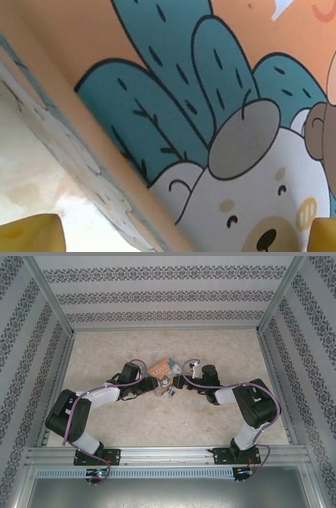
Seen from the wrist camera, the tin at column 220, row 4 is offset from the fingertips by 0.6 centimetres right.
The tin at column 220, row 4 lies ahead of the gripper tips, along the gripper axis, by 0.5 centimetres.
